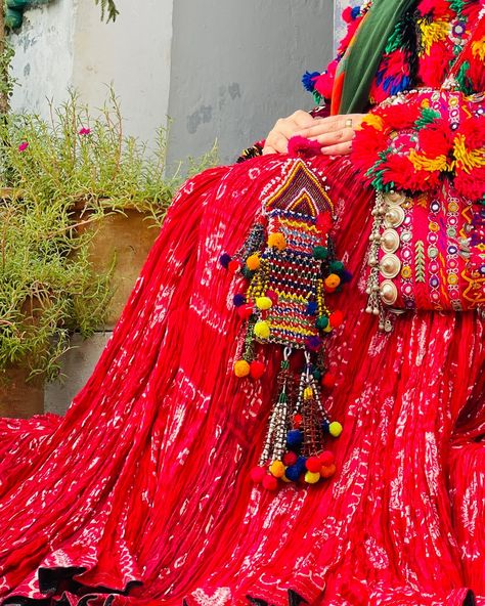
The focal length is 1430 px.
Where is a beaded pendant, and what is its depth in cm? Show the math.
Position in the image: (291, 320)
Opposite edges: (291, 158), (294, 480)
Size in the image = √((294 - 291)² + (480 - 158)²) = 322 px
Actual size ≈ 38.0 cm
Distance from the camera = focal length · actual size / size in the image = 1430 · 38.0 / 322 = 168.8 cm
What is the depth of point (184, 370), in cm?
170.9
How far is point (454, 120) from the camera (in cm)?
170.2
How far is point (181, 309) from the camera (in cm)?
176.6
